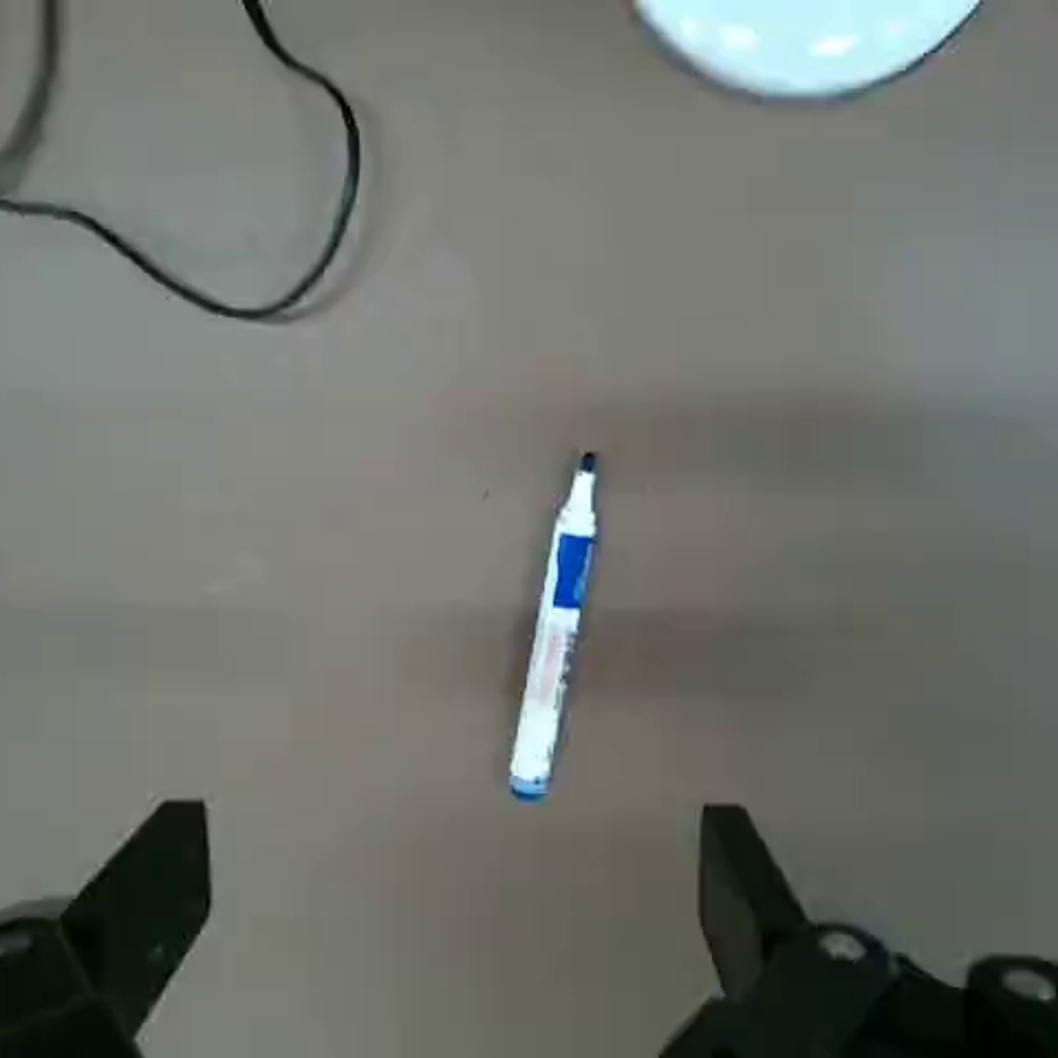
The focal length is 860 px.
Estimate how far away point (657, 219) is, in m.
0.30
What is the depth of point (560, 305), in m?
0.31
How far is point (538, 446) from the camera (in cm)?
31.7
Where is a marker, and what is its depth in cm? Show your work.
Position in the image: (576, 530)
Edge pixels: (526, 799), (590, 452)
Size in pixels = sqrt((590 - 526)^2 + (799 - 452)^2) = 353 px
Actual size: about 13.7 cm
Depth = focal length * actual size / size in pixels = 860 * 13.7 / 353 = 33.4 cm
